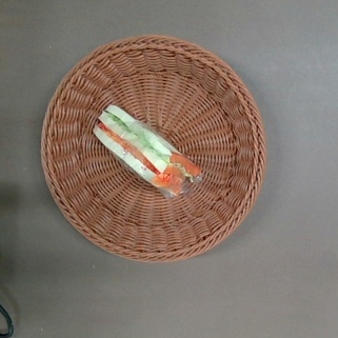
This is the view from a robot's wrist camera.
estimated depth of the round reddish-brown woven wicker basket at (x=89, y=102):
0.552 meters
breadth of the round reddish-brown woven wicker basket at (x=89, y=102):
0.291 meters
